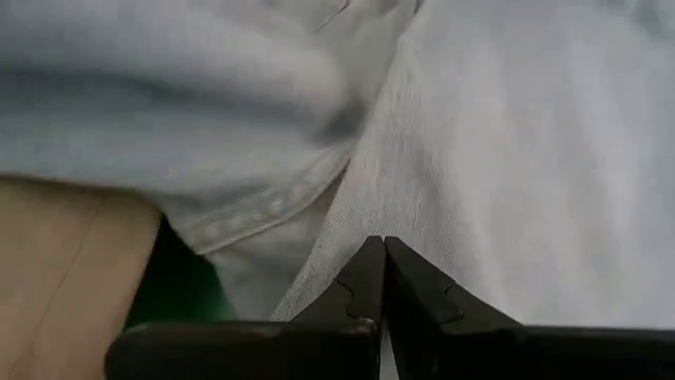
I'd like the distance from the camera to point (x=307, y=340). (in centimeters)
3.5 cm
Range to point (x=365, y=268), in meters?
0.080 m
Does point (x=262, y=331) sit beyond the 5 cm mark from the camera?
No
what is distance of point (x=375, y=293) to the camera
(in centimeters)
6.8 cm
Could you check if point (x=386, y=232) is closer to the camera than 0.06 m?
No
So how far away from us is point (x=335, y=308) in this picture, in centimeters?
6.2 cm
